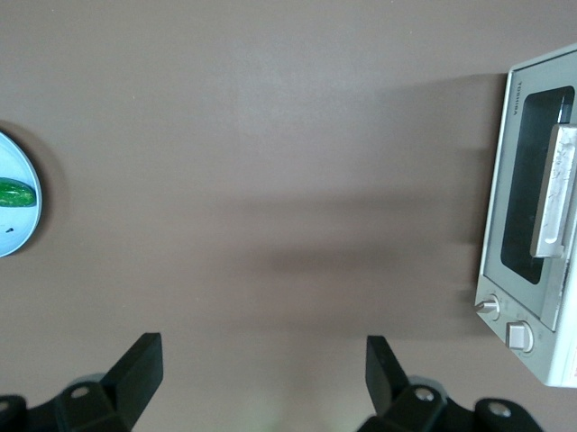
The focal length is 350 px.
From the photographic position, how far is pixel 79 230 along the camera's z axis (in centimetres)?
57.5

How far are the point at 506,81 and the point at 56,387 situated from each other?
36.40 inches

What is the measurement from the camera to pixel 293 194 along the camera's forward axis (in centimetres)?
54.6

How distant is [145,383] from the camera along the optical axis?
12.4 centimetres

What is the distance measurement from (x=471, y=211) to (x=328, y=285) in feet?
0.834

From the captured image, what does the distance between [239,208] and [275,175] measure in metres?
0.079

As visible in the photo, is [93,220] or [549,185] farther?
[93,220]

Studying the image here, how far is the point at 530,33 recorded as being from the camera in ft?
1.579

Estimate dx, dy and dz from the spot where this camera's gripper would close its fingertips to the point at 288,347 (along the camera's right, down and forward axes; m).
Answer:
(0.004, 0.177, 0.452)

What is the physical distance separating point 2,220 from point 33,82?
0.772 feet

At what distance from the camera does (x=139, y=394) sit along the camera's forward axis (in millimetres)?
119

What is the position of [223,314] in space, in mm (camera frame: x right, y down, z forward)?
(-119, 169, 597)

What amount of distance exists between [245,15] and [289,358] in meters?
0.555

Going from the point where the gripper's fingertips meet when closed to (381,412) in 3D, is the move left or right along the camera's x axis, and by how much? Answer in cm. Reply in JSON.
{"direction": "right", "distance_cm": 3.8}

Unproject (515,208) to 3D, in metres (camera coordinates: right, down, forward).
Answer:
(0.293, -0.011, 0.453)

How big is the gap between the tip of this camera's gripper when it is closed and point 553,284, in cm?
36.0

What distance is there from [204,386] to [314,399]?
0.202m

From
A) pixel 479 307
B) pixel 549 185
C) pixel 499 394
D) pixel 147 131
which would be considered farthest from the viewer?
pixel 499 394

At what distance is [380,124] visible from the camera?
1.697ft

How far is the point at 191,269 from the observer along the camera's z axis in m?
0.581

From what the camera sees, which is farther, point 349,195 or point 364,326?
point 364,326

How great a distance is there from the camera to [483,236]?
54.6cm

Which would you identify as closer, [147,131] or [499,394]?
[147,131]

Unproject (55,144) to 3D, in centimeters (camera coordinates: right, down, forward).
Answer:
(-37.5, -11.4, 54.4)

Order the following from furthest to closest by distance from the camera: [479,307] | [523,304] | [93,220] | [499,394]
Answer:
[499,394]
[93,220]
[479,307]
[523,304]

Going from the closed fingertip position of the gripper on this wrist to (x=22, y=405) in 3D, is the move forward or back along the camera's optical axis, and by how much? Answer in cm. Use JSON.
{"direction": "back", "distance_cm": 5.7}

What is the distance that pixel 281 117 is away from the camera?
20.52 inches
